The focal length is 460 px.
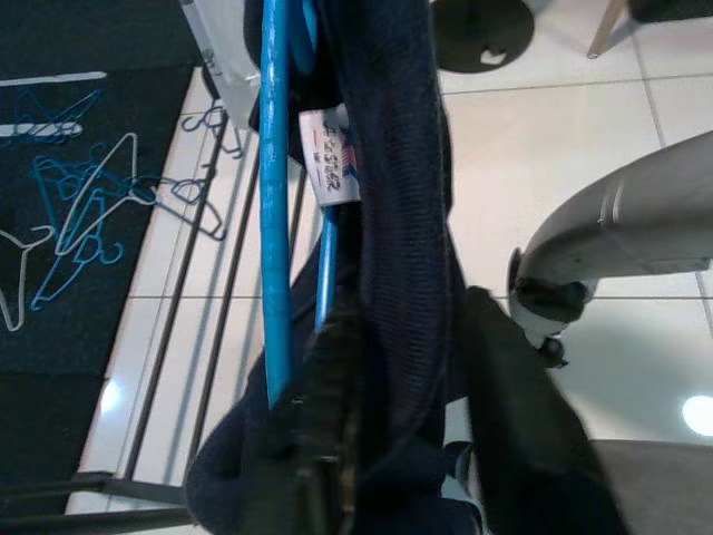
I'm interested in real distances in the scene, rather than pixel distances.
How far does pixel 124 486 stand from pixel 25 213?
72.7 cm

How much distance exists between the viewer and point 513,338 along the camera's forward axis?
79 millimetres

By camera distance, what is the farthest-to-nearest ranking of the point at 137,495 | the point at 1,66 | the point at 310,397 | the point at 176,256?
the point at 1,66
the point at 176,256
the point at 137,495
the point at 310,397

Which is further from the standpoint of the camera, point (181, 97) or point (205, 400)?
point (181, 97)

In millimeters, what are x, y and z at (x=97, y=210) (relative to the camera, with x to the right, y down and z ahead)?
(-617, -135, 1055)

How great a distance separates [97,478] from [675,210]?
869mm

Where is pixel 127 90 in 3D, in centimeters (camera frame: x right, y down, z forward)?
(-62.8, -47.7, 121.1)

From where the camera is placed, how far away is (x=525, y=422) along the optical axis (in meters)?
0.066

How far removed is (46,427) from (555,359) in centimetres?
95.8

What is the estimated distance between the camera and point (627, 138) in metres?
0.979

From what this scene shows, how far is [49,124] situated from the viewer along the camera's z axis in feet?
3.891

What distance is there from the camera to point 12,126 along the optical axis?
119.7cm

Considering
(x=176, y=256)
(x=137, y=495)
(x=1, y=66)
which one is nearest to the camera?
(x=137, y=495)

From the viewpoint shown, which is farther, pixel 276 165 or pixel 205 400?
pixel 205 400

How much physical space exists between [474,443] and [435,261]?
34mm

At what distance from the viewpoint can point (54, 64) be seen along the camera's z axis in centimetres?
129.1

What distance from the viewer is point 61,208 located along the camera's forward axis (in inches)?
41.97

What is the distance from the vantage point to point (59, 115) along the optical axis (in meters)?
1.197

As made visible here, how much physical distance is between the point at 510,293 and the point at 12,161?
4.116 ft

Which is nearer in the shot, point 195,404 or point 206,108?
point 195,404

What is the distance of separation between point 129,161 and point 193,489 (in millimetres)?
1169

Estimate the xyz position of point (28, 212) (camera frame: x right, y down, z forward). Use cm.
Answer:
(-79.5, -13.3, 107.5)

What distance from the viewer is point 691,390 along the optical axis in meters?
0.754
